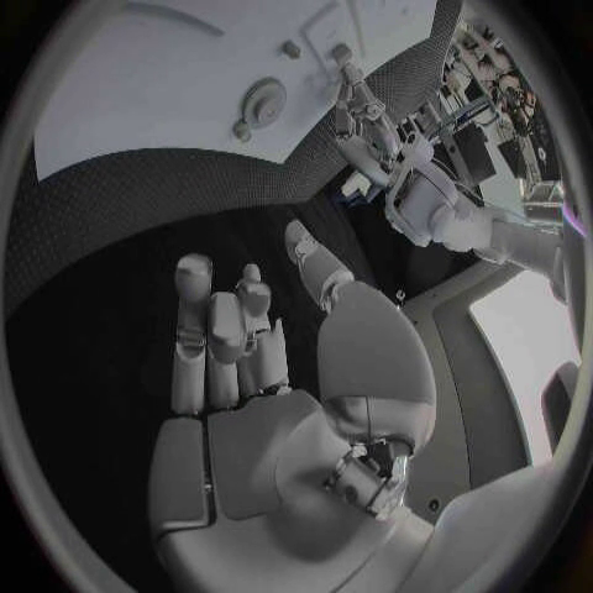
Looking through the camera, the spot at pixel (213,120) is about 0.138 m away.
How much farther the spot at pixel (292,178) is than the spot at pixel (247,187) from the camera: 0.103 m.
In camera coordinates, the spot at pixel (258,173) has a depth of 0.309 m.
The photo places the spot at pixel (235,141) at a depth of 0.190 m.
The spot at pixel (245,158) has a depth from the camera of 0.242 m.
Along the camera's viewing axis, the spot at pixel (314,172) is 0.485 m out.
The distance separating the spot at pixel (245,158) and the spot at pixel (247,187) is roughly 0.090 m.
